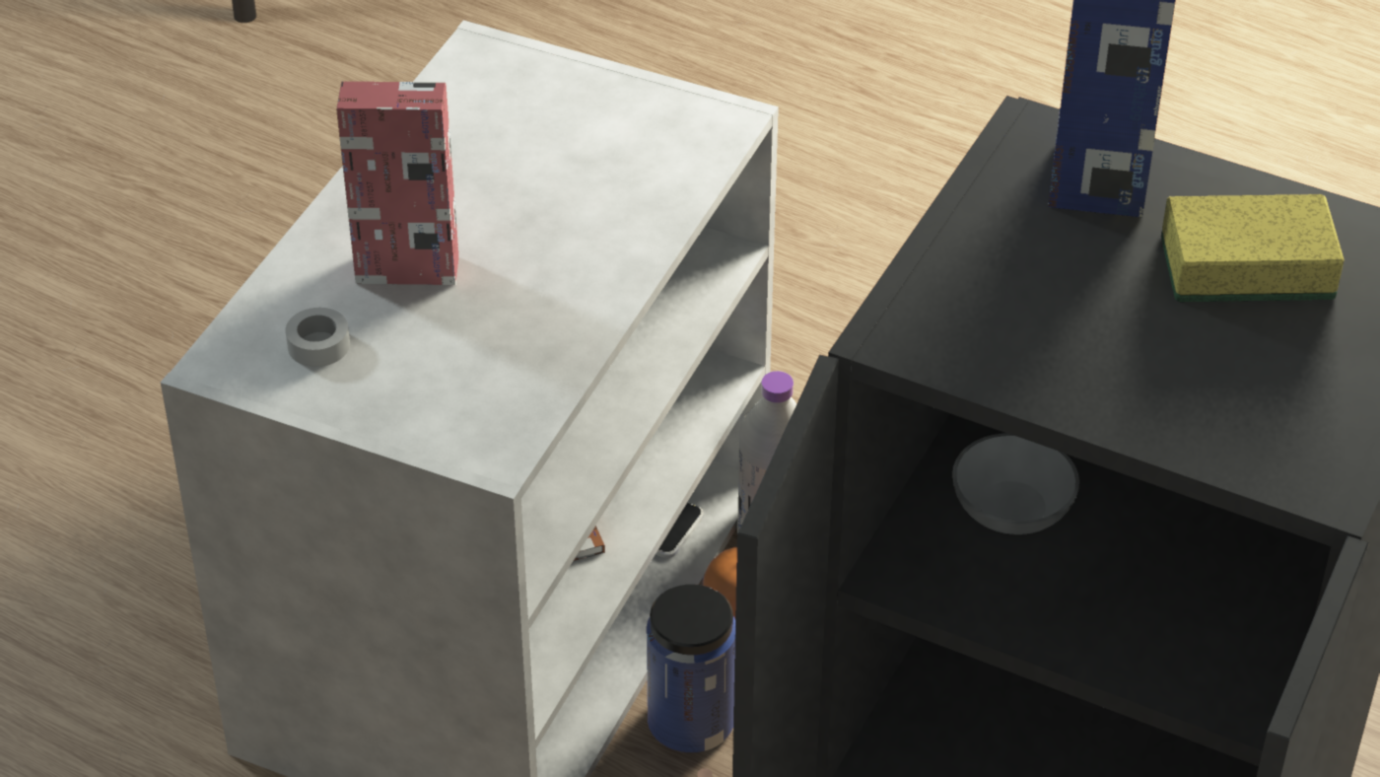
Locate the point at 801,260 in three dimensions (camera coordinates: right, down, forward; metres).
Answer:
(0.123, -0.141, 3.044)

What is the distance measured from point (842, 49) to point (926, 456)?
1.262 metres

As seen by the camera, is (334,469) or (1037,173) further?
(334,469)

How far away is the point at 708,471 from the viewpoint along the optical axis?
2.794m

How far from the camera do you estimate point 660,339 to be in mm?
2481

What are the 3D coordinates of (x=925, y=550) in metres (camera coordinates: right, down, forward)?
(0.177, 0.122, 2.073)

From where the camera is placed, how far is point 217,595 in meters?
2.383

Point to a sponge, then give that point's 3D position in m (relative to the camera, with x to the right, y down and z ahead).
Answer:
(1251, 247), at (0.388, -0.097, 1.908)

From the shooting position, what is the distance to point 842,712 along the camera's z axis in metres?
2.176

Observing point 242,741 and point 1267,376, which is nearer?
point 1267,376

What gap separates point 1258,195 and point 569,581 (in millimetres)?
798

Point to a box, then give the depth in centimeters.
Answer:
[398,181], 222.4 centimeters

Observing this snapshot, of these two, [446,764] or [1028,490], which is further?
[446,764]

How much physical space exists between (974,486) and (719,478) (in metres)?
0.705

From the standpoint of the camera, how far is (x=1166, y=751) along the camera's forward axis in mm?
2234

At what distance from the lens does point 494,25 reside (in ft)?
11.001

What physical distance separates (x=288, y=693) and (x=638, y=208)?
53.0 cm

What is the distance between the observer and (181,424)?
7.356ft

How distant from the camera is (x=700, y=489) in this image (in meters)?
2.776
